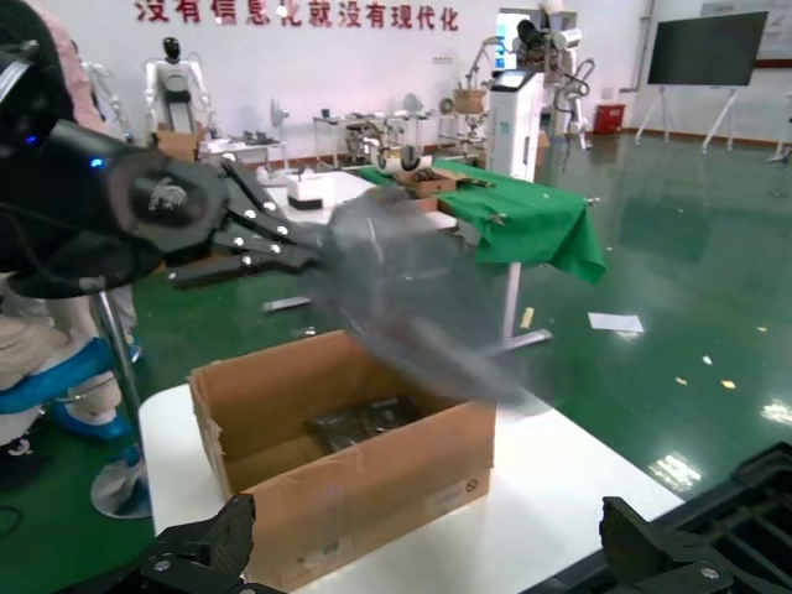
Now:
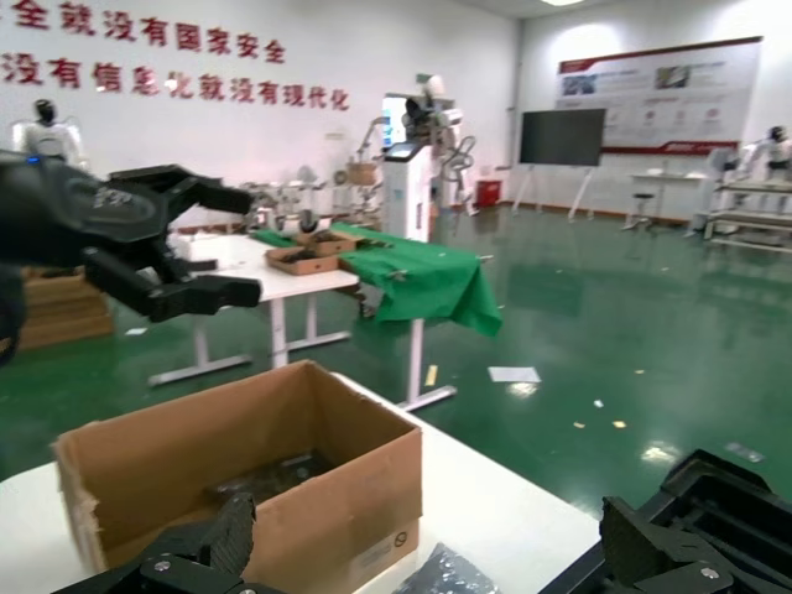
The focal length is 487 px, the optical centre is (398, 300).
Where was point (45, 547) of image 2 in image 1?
[186, 453]
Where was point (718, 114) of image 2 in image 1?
out of view
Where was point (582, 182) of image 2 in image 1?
[724, 105]
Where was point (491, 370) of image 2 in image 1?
[591, 316]
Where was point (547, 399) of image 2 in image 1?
[649, 350]
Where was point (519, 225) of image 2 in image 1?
[641, 156]
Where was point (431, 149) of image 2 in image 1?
[544, 76]
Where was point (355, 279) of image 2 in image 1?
[453, 221]
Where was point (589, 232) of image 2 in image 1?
[726, 164]
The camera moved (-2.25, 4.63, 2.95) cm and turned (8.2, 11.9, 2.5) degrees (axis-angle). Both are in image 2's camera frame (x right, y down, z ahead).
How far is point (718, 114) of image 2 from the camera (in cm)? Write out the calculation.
In image 1: out of view, so can't triangulate
Estimated depth ≈ 638.4 cm
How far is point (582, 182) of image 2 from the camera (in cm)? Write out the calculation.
In image 1: (724, 105)
Lens distortion: small
Without the rotation = (724, 105) rotated by (-8.2, -11.9, -2.5) degrees = (578, 187)
Shift in y = 187 - 182 = 5 px, too small to triangulate
Estimated depth ≈ 799.1 cm
